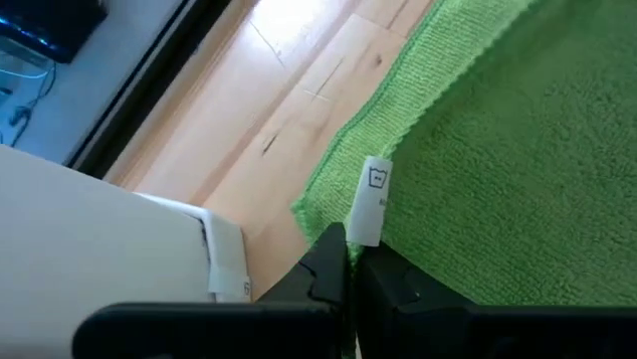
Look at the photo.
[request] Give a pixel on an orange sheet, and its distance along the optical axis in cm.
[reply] I can't see the orange sheet here.
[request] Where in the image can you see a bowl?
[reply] No bowl in view, so I can't say.
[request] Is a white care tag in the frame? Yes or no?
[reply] yes
